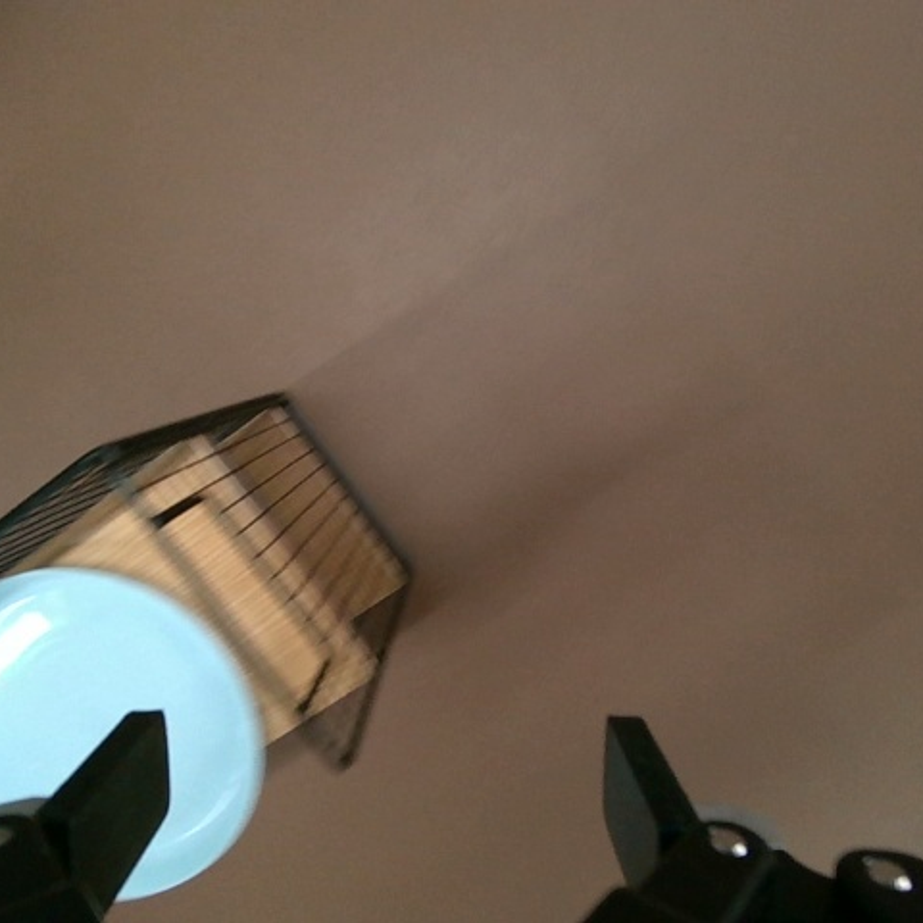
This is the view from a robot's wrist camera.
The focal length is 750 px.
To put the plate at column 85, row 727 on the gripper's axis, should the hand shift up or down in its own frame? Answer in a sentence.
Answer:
Go down.
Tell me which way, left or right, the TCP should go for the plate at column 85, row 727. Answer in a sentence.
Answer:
I'm going with left.
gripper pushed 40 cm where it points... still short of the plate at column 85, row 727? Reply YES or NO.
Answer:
NO
